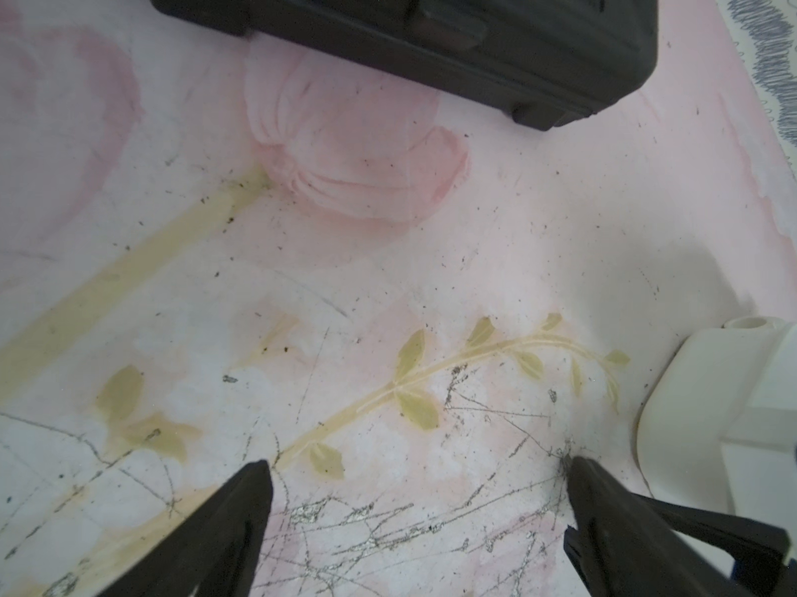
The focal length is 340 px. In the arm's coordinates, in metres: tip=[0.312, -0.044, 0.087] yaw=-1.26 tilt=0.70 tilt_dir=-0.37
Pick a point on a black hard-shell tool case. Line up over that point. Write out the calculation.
Black hard-shell tool case: pixel (440, 41)
Spot straight below the gripper: (350, 415)
Gap right in the picture ≈ 0.018 m
Gap up in the picture ≈ 0.141 m
Picture right, in the arm's axes = (cos(yaw), sin(yaw)) = (cos(-1.26), sin(-1.26)) = (0.306, -0.952)
Picture up, in the arm's axes = (-sin(yaw), cos(yaw)) = (0.952, 0.306)
Move = gap right × picture right + gap up × picture up = 0.018 × (0.306, -0.952) + 0.141 × (0.952, 0.306) = (0.140, 0.026) m
New position = tip + move = (0.312, -0.044) + (0.140, 0.026) = (0.452, -0.018) m
Distance to move = √(0.140² + 0.026²) = 0.142 m
Lined up already (within 0.02 m)? 0.142 ≥ 0.02, so no
